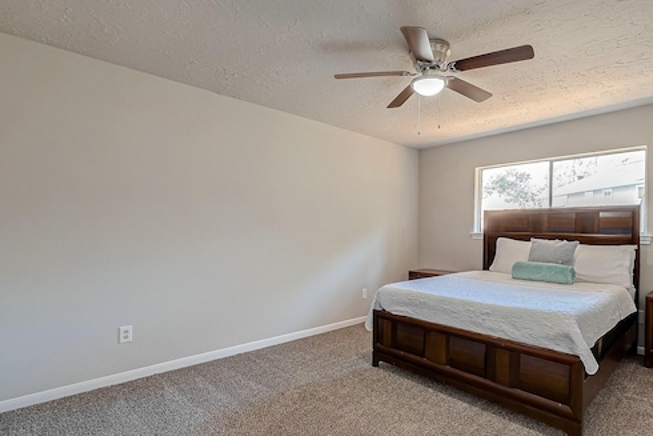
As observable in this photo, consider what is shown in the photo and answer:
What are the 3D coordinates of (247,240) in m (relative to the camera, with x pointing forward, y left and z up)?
(3.49, 0.75, -0.23)

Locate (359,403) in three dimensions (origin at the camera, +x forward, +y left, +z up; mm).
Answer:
(2373, -233, -1274)

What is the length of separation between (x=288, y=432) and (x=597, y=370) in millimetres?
1922

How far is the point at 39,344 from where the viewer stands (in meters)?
2.50

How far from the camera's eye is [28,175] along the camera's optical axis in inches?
98.5

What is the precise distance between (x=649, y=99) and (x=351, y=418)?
3.78 m

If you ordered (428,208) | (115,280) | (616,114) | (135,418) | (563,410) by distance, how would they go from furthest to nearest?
1. (428,208)
2. (616,114)
3. (115,280)
4. (135,418)
5. (563,410)

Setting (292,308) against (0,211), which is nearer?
(0,211)

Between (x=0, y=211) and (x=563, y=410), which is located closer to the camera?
(x=563, y=410)

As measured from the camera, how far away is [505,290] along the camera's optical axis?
2842 mm

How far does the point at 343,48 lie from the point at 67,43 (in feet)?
5.99

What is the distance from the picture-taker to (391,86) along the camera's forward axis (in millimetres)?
2982

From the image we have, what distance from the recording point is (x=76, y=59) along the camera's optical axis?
2686mm

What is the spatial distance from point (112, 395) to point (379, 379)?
1942 mm

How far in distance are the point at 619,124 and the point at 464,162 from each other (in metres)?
1.70

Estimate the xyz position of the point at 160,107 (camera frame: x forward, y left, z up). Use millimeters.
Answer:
(3037, 1326, 886)

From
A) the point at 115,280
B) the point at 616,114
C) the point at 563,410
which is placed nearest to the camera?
the point at 563,410

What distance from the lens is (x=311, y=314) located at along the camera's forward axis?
396 cm

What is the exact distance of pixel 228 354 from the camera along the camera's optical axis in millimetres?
3311

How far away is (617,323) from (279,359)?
9.08ft

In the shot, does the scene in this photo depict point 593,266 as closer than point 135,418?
No

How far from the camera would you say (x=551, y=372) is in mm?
1963

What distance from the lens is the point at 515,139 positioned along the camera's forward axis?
14.0ft
